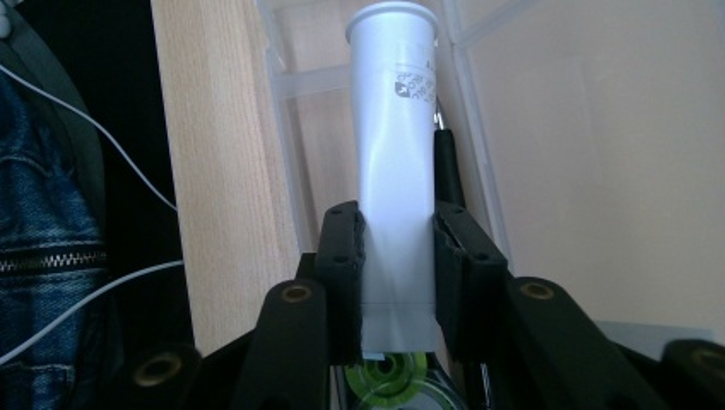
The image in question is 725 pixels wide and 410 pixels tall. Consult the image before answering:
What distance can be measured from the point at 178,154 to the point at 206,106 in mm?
24

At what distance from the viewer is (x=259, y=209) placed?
15.8 cm

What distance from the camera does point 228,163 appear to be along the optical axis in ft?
0.521

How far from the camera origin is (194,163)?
0.522 ft

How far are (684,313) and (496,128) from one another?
0.355ft

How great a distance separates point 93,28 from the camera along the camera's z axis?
24.5 centimetres

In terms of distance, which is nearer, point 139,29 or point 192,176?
point 192,176

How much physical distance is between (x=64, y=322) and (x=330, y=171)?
149mm

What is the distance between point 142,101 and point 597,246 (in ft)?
0.874

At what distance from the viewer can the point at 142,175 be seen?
232 millimetres

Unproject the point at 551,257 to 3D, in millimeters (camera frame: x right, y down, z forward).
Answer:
(79, 21, 154)

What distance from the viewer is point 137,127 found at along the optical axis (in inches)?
9.25

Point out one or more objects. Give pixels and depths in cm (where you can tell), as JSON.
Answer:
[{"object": "tube", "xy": [394, 154]}, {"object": "tray divider", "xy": [320, 81], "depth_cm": 15.9}]

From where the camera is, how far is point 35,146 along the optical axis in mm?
199

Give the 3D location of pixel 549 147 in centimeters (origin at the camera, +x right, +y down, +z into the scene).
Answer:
(8.0, -2.5, 15.7)

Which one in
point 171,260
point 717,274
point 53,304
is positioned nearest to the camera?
point 717,274

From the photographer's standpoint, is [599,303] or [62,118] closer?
[599,303]

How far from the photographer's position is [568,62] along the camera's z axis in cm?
15.9
